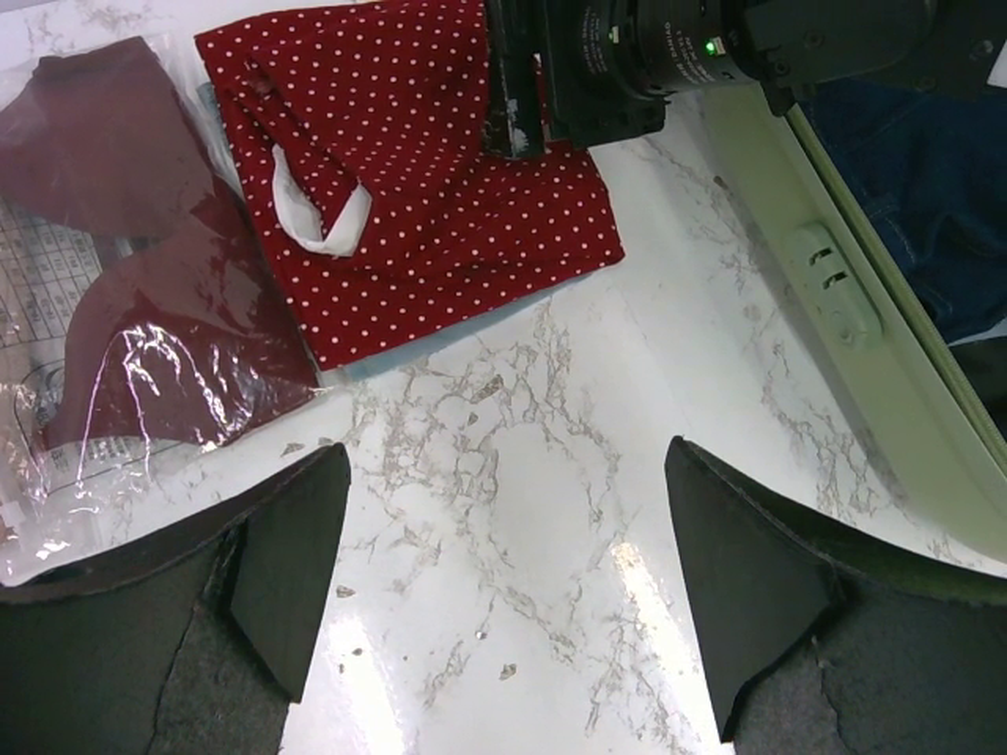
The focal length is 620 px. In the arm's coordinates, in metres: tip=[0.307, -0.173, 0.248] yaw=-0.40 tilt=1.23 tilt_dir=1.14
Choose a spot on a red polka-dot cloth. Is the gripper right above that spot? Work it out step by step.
Red polka-dot cloth: at (368, 93)
Going straight down, the gripper lands at: (480, 544)
Error right in the picture ≈ -0.075 m
Error up in the picture ≈ 0.271 m
Picture right, in the arm's axes = (cos(yaw), sin(yaw)) = (cos(-0.40), sin(-0.40)) = (0.921, -0.389)
Picture up, in the arm's axes = (-sin(yaw), cos(yaw)) = (0.389, 0.921)
Move = error right × picture right + error up × picture up = -0.075 × (0.921, -0.389) + 0.271 × (0.389, 0.921) = (0.036, 0.279) m
Target = tip + move = (0.307, -0.173) + (0.036, 0.279) = (0.343, 0.106) m
Length of the move = √(0.036² + 0.279²) = 0.281 m
Lined up (within 0.02 m)? 0.281 ≥ 0.02, so no
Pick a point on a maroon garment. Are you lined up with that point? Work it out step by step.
Maroon garment: at (186, 353)
Going straight down, the gripper lands at: (480, 544)
Error right in the picture ≈ -0.175 m
Error up in the picture ≈ 0.105 m
Picture right, in the arm's axes = (cos(yaw), sin(yaw)) = (cos(-0.40), sin(-0.40)) = (0.921, -0.389)
Picture up, in the arm's axes = (-sin(yaw), cos(yaw)) = (0.389, 0.921)
Move = error right × picture right + error up × picture up = -0.175 × (0.921, -0.389) + 0.105 × (0.389, 0.921) = (-0.120, 0.165) m
Target = tip + move = (0.307, -0.173) + (-0.120, 0.165) = (0.187, -0.008) m
Length of the move = √((-0.120)² + 0.165²) = 0.204 m
Lined up (within 0.02 m)? 0.204 ≥ 0.02, so no
